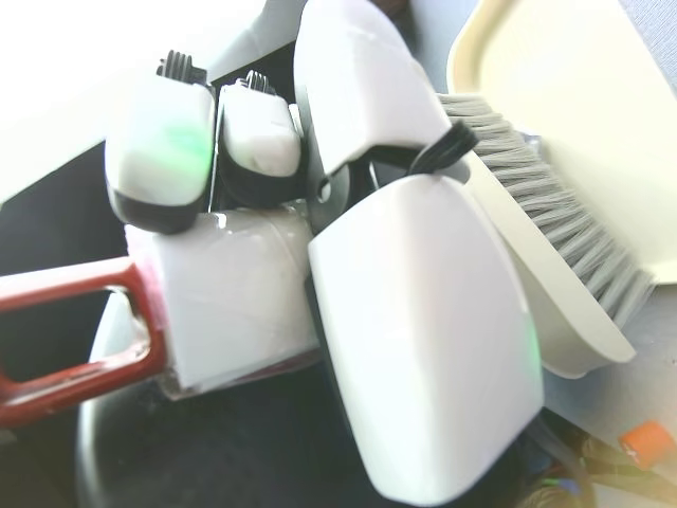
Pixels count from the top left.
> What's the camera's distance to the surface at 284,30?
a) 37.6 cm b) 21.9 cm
a)
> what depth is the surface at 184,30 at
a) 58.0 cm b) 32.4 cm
b)
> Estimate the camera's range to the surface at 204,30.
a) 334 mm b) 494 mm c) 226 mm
a)
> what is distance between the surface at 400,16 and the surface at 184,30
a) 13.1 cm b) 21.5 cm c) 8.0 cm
b)
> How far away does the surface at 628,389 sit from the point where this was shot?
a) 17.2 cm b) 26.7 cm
b)
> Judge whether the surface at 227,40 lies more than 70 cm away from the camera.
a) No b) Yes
a)
